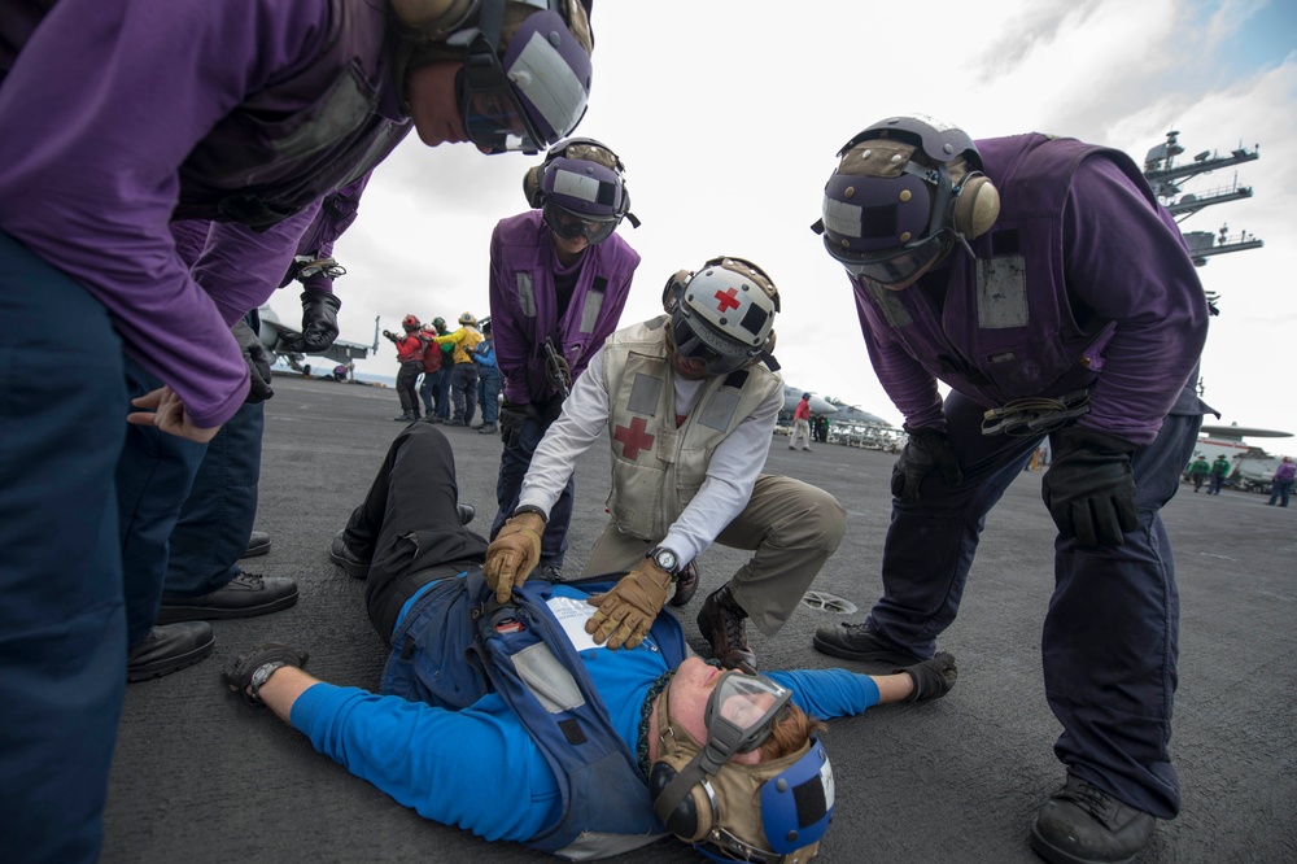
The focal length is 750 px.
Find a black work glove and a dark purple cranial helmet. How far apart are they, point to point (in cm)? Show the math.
Black work glove: pixel (1091, 487), depth ≈ 122.0 cm
Dark purple cranial helmet: pixel (904, 199), depth ≈ 127.6 cm
Difference across the image ≈ 56.2 cm
Depth difference = 127.6 - 122.0 = 5.6 cm
Total distance = sqrt(difference across the image^2 + depth difference^2) = sqrt(56.2^2 + 5.6^2) = 56.5 cm
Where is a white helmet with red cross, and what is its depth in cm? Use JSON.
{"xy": [723, 313], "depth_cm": 145.6}
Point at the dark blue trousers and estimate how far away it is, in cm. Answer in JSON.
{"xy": [1082, 612], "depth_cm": 126.4}
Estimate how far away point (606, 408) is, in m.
1.681
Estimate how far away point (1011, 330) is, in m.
1.324
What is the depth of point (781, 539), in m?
1.626
